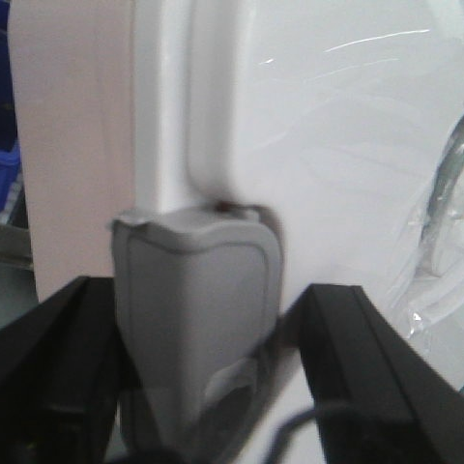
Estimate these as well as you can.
The smooth grey latch seen at [197, 270]: how wide (centimetres)? No need to be exact. Tell me briefly.
Approximately 3 cm.
